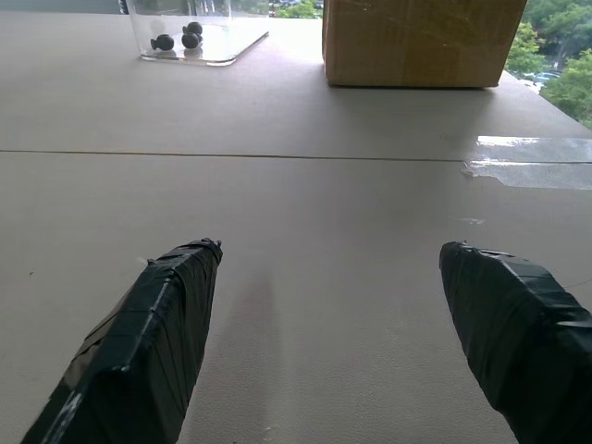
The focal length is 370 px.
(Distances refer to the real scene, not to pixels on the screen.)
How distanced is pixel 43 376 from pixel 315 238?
108mm

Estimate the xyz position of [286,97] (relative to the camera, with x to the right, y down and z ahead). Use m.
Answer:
(-0.004, -0.102, 0.299)

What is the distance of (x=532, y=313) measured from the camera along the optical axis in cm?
6.3

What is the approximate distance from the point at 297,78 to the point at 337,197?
0.634ft

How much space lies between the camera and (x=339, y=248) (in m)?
0.156

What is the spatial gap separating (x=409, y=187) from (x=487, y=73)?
18.7 cm

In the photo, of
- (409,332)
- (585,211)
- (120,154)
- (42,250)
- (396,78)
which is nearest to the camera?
(409,332)

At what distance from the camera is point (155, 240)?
0.157 meters

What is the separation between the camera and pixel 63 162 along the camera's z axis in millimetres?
210

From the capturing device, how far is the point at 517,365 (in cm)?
6.5

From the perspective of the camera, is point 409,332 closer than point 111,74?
Yes

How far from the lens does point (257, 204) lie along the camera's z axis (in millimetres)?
180

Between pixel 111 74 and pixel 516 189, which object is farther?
pixel 111 74

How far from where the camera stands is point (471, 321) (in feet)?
0.272

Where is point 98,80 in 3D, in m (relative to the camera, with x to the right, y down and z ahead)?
(-0.175, -0.129, 0.328)

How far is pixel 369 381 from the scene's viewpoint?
0.359 ft

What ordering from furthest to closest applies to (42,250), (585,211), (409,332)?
(585,211)
(42,250)
(409,332)

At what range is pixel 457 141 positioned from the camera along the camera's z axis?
242 millimetres

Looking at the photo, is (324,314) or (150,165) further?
(150,165)

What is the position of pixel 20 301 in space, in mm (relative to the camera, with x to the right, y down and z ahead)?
(-98, 29, 131)

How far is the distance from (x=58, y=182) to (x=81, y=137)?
5.6 cm

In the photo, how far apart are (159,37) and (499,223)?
33.9 cm

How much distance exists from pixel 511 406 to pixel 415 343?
5.1cm
